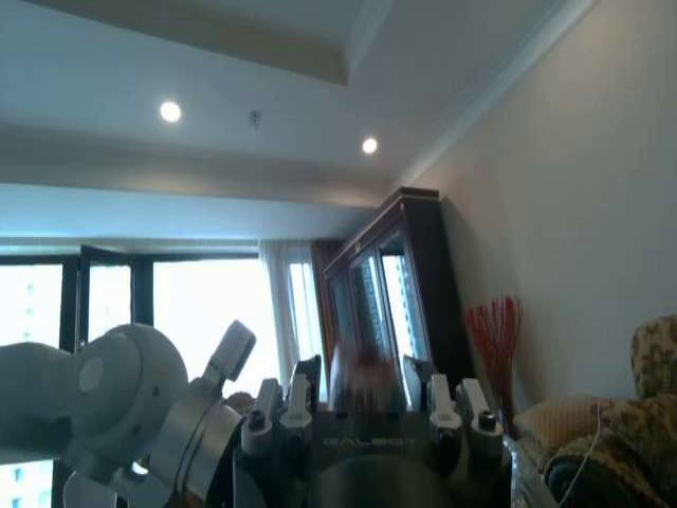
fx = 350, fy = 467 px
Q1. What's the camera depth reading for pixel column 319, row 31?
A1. 2.13 m

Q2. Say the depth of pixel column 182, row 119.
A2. 2.28 m

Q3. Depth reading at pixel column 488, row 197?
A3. 2.55 m

